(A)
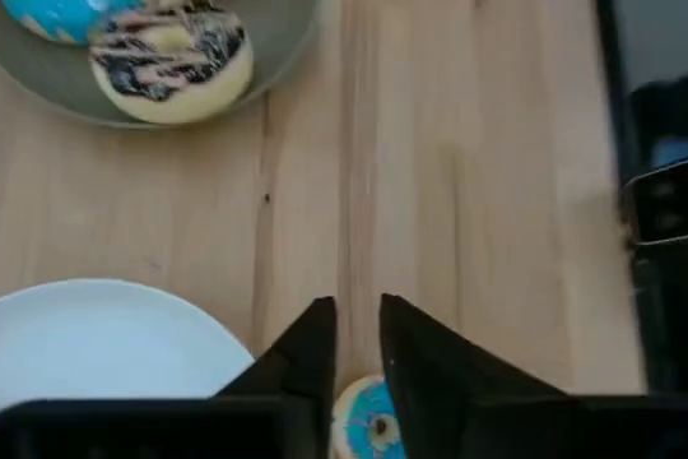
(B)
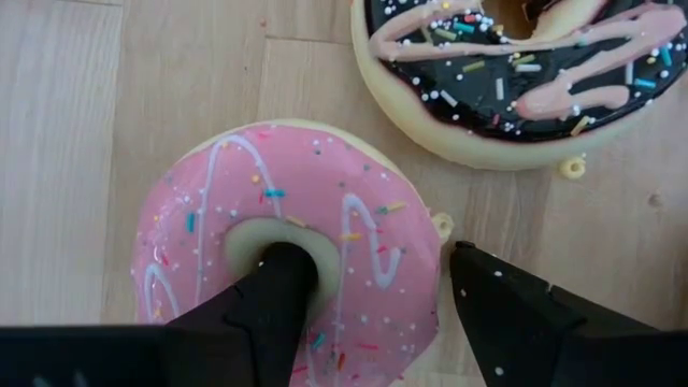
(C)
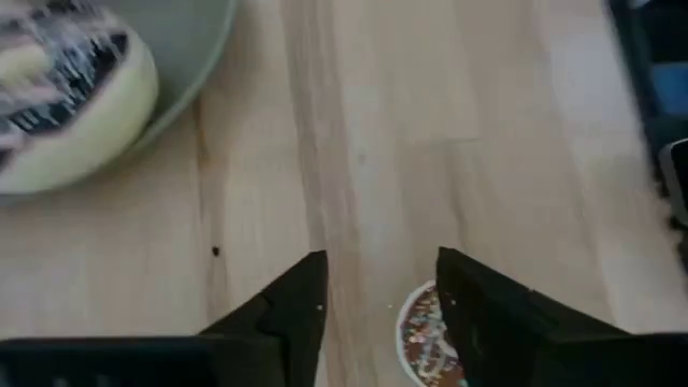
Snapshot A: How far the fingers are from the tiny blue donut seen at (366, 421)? 0.146m
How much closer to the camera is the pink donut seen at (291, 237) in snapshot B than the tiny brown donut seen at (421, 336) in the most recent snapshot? 0.085m
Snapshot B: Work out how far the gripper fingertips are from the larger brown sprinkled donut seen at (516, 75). 0.062m
